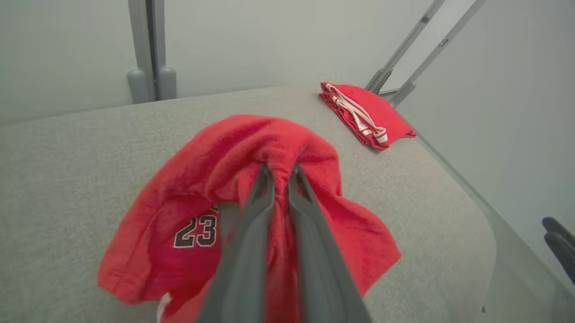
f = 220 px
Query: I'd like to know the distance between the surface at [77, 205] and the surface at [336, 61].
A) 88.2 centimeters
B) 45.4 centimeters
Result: A) 88.2 centimeters
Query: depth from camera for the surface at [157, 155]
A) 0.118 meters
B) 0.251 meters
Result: B) 0.251 meters
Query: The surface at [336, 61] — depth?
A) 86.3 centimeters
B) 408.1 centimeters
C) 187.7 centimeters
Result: A) 86.3 centimeters
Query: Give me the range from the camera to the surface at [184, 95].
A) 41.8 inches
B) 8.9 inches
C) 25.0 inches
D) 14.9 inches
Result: C) 25.0 inches
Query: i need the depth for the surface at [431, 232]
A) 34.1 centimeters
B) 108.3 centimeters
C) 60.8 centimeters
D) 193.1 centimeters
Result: A) 34.1 centimeters
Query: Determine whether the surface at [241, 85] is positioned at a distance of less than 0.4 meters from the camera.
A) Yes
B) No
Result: B) No
